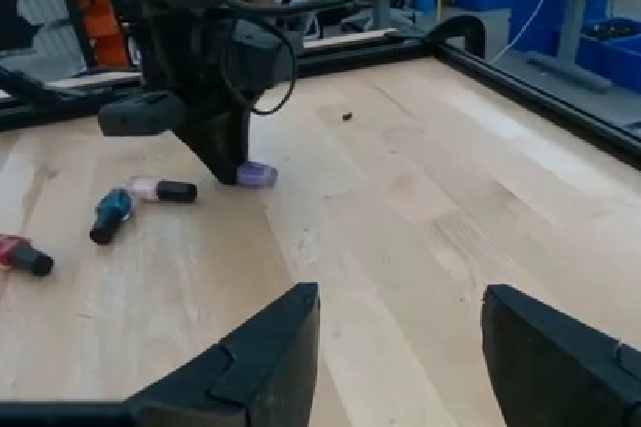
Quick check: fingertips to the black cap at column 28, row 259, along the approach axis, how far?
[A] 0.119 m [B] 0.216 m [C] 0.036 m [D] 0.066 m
B
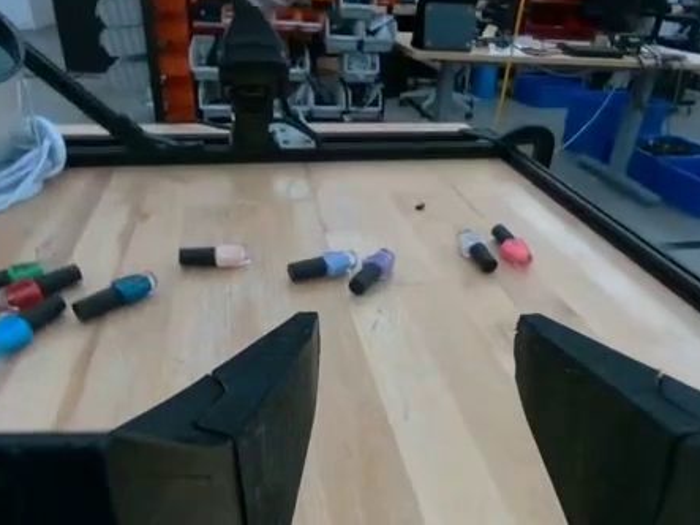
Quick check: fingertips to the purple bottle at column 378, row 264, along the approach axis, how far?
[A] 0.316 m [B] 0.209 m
A
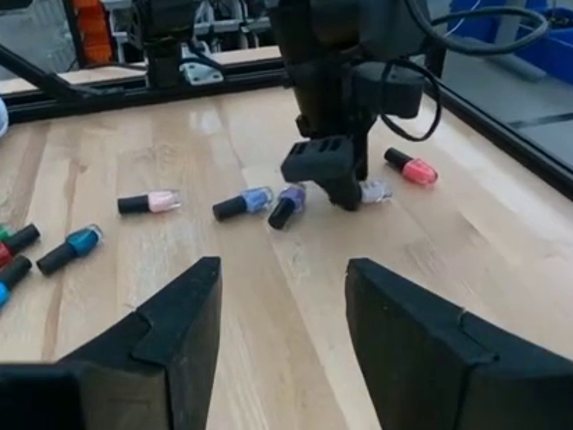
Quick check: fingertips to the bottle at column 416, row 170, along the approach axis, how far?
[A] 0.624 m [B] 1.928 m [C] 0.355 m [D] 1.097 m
C
